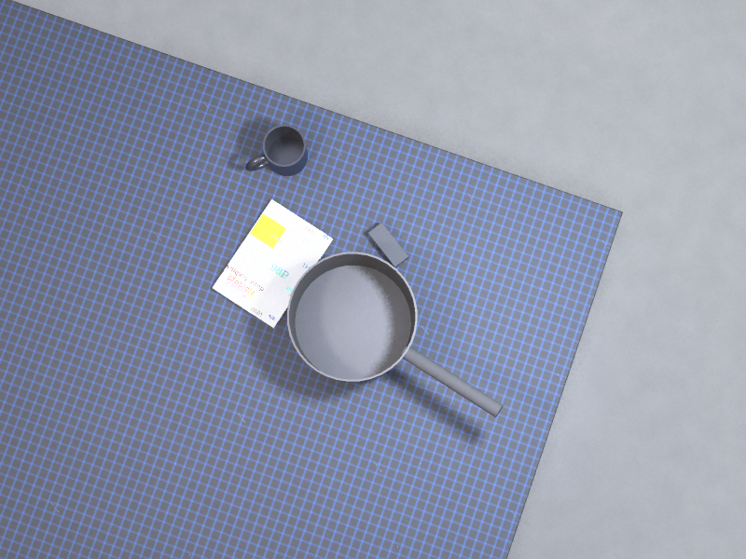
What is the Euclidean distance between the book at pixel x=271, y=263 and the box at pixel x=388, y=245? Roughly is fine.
0.2 m
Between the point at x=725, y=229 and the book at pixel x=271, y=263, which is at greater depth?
the point at x=725, y=229
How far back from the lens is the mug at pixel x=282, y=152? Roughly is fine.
2.1 m
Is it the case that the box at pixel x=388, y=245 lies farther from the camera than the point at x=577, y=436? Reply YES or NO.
NO
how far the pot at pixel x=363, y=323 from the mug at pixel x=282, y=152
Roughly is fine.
0.3 m
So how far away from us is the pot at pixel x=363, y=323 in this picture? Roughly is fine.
2.0 m
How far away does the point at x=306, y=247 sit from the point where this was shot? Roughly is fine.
2.1 m
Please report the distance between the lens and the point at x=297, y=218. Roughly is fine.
2.1 m
